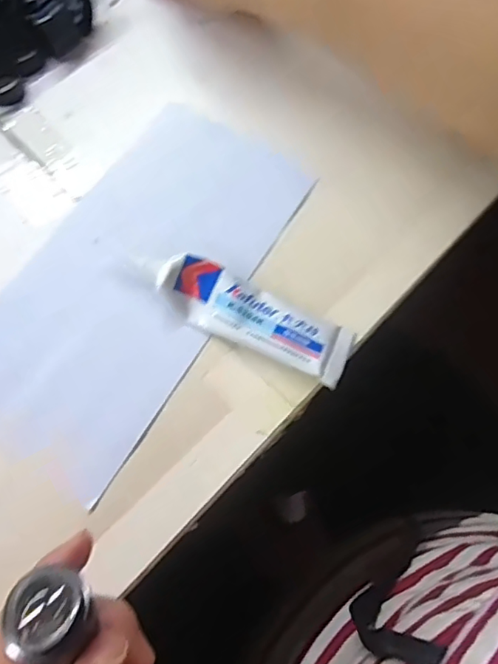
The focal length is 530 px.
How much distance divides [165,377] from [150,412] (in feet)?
0.07

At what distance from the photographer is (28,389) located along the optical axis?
28.0 centimetres

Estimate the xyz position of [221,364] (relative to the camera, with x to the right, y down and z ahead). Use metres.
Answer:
(-0.016, 0.017, 0.293)

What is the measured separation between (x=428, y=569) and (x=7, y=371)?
287mm

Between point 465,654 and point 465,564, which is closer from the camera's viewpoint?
point 465,654

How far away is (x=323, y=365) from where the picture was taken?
284 millimetres

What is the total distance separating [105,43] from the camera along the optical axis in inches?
14.52

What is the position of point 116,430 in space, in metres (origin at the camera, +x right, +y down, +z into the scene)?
(-0.070, 0.052, 0.281)

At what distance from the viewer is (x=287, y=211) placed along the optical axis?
1.095 feet

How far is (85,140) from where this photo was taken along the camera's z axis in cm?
34.0

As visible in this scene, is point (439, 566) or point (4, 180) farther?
point (439, 566)

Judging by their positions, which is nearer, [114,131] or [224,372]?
[224,372]

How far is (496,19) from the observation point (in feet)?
0.85

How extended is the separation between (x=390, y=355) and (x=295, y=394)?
30.3cm

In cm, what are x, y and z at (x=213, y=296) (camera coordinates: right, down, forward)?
(-2.0, -2.0, 29.2)

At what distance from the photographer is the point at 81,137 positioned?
34.1 centimetres

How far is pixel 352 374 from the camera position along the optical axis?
1.885ft

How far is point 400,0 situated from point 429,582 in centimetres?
34.2

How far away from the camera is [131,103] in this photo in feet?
1.16

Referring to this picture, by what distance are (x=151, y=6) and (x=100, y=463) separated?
329 millimetres

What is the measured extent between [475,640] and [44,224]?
30.9cm

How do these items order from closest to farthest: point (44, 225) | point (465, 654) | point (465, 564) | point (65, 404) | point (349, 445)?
point (465, 654), point (65, 404), point (44, 225), point (465, 564), point (349, 445)

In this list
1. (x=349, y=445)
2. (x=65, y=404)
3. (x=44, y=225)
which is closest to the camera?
(x=65, y=404)
